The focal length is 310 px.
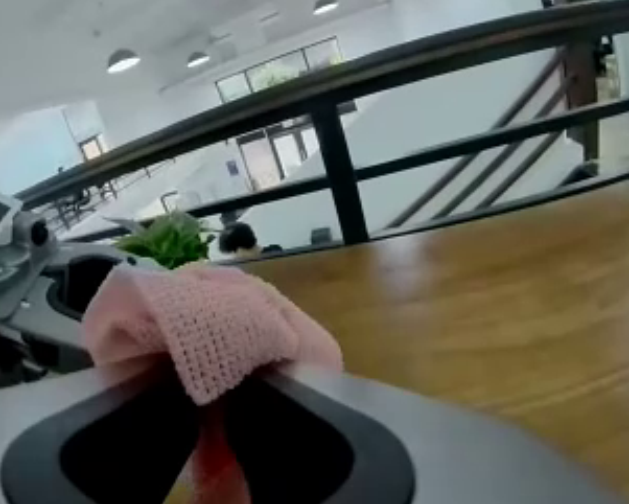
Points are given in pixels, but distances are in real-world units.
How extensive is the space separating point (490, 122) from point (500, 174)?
350mm

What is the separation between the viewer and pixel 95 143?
521.7 centimetres

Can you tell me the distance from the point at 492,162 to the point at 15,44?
20.138ft

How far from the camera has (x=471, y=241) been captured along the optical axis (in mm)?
493

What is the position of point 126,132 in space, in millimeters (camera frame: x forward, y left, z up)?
(5563, 3915, 2510)

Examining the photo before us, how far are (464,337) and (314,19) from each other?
7118 mm

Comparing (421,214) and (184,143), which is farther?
(421,214)

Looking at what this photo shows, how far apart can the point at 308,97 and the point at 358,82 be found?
0.11 m

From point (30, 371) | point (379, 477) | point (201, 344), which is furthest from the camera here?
point (30, 371)

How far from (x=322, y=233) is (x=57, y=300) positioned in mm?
2317

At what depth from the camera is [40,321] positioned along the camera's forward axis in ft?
0.44

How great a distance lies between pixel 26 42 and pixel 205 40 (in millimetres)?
3626

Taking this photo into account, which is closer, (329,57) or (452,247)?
(452,247)

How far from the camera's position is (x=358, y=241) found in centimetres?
77.9

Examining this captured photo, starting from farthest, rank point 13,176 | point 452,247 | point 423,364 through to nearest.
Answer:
1. point 13,176
2. point 452,247
3. point 423,364

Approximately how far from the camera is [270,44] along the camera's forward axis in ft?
20.07

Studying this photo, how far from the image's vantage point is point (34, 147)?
4.74m

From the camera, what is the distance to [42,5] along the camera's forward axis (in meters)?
2.36

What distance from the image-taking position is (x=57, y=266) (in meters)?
0.17

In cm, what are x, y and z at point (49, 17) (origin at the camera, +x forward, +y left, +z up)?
(266.4, 360.3, 333.4)

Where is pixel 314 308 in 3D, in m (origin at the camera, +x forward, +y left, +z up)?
(0.462, -0.001, -0.080)

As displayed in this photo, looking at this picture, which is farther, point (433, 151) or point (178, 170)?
point (178, 170)

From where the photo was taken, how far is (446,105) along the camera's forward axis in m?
1.91
